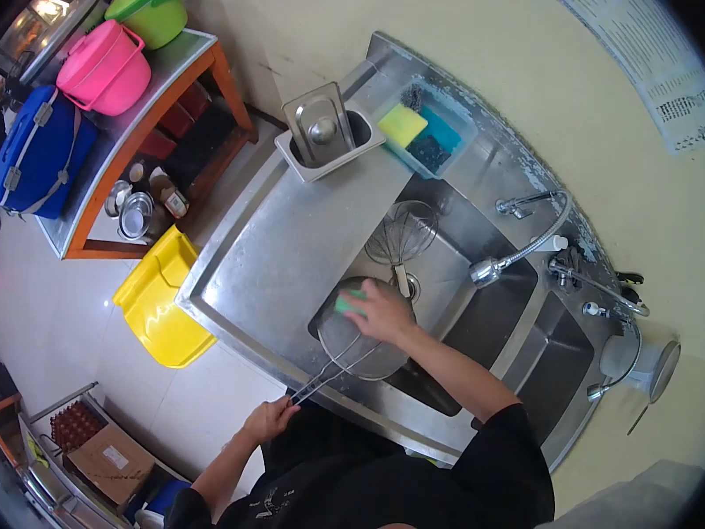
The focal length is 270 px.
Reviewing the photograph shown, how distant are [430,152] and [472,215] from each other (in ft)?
1.502

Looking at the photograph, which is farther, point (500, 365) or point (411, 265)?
point (411, 265)

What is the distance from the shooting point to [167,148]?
1047 mm

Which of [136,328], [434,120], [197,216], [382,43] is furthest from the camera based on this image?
[197,216]

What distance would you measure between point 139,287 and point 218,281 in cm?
51.0

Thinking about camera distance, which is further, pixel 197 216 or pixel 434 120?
pixel 197 216

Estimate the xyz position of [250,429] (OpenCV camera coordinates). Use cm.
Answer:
(-19.1, 31.6, 42.0)

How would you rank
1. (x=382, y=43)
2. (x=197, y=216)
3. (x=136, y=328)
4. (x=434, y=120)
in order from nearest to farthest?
1. (x=382, y=43)
2. (x=434, y=120)
3. (x=136, y=328)
4. (x=197, y=216)

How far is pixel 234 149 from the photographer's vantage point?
123.4 cm

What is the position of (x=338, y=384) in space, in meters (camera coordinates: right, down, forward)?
(-0.028, 0.262, 0.553)

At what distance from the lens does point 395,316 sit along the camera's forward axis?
1.637 ft

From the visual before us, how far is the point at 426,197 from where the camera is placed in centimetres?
80.8

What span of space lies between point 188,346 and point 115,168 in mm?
620

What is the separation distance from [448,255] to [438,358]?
557mm

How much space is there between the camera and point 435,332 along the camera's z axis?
891mm

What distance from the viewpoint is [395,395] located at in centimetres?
56.5

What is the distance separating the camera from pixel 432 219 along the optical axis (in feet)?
2.736

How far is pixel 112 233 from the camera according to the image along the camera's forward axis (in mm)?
911

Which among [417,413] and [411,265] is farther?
[411,265]

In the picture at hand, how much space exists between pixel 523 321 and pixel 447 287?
0.387m

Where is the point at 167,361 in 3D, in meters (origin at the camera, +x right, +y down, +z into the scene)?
(-0.655, 0.345, 0.754)

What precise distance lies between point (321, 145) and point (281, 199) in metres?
0.138

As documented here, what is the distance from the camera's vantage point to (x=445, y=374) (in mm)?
412
